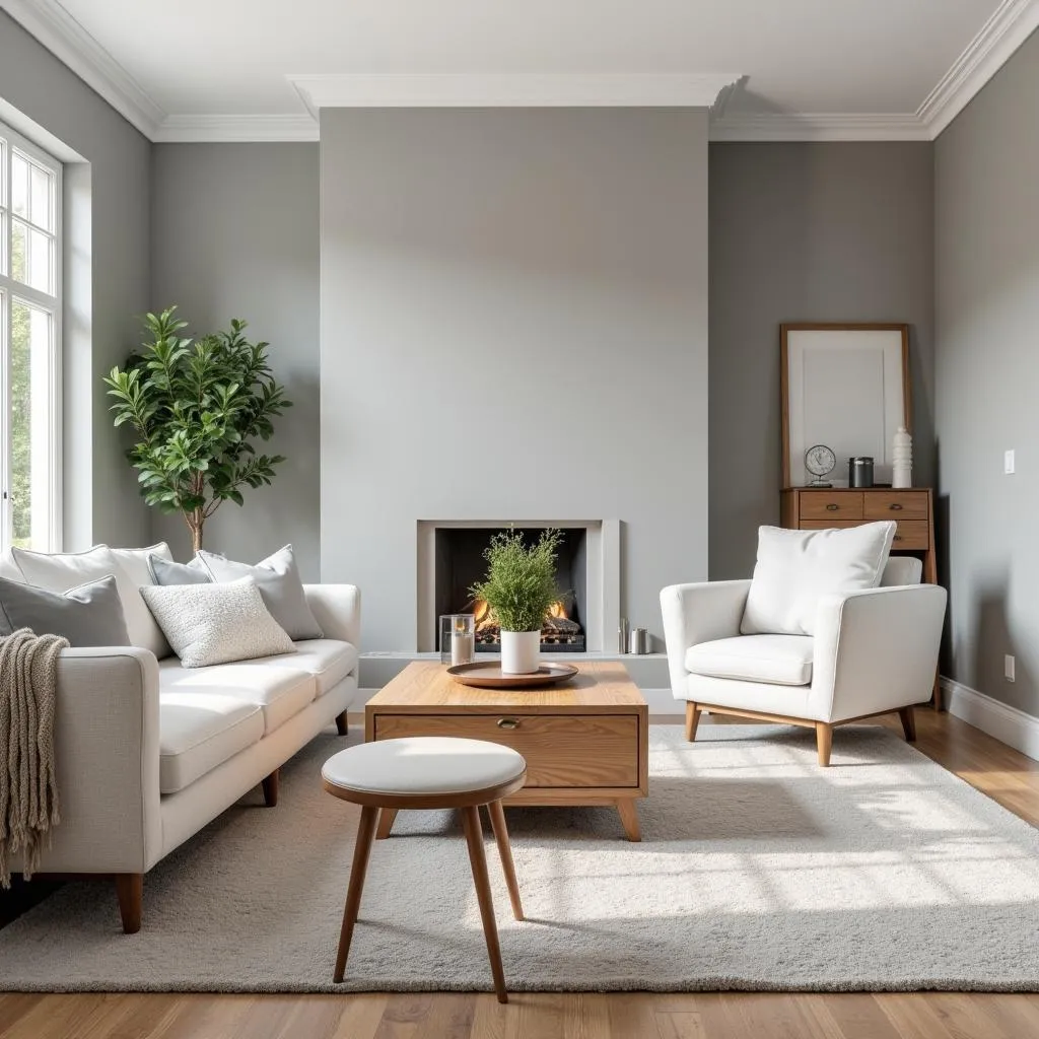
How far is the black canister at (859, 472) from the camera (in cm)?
497.7
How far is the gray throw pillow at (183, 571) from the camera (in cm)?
377.1
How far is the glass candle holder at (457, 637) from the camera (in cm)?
351.2
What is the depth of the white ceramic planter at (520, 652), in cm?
325.4
